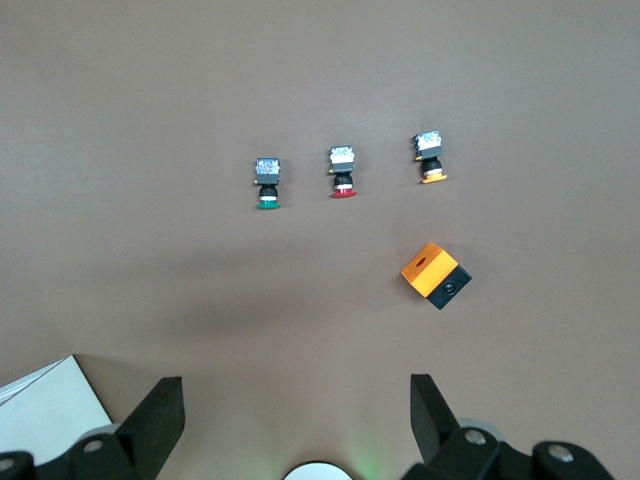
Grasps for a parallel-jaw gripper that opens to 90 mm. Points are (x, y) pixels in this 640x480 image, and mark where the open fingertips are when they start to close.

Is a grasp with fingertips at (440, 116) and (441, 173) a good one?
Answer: No

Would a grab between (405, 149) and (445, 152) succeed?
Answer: Yes

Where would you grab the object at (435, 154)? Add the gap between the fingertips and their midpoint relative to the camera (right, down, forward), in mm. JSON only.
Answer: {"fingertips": [[409, 160], [443, 154]], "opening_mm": 56, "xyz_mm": [167, -134, 617]}

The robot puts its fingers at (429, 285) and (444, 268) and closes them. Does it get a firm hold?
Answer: No

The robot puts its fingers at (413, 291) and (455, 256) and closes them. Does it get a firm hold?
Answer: Yes

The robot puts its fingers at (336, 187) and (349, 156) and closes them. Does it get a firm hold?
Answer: No

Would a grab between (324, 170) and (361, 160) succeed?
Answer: Yes

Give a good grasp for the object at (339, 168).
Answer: [[326, 173], [358, 170]]

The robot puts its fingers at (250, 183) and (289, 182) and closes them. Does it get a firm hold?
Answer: Yes

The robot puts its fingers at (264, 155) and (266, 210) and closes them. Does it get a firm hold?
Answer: Yes

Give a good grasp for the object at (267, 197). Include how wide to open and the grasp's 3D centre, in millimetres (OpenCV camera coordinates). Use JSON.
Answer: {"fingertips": [[253, 183], [286, 183]], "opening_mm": 53, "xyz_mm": [-84, -93, 621]}

